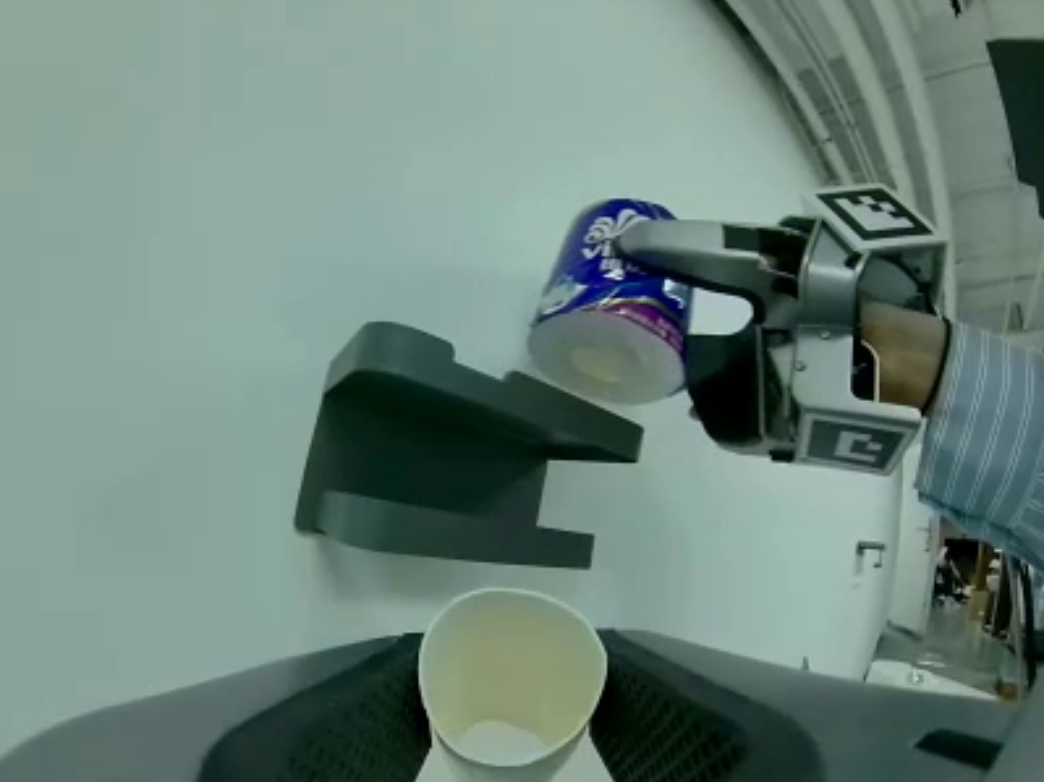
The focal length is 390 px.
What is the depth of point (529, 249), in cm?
30.3
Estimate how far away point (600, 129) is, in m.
0.37
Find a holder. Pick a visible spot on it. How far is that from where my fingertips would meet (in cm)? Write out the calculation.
Where the fingertips would meet: at (528, 623), depth ≈ 11.0 cm
Holder: at (443, 443), depth ≈ 25.3 cm
Forward = object depth − fingertip depth = 25.3 − 11.0 = 14.3 cm
Right of the fingertips ≈ -4.5 cm
Down from the fingertips ≈ -5.3 cm
Straight-line distance = √(forward² + right² + down²) = √(14.3² + (-4.5)² + (-5.3)²) = 15.9 cm
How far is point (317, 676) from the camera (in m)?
0.06
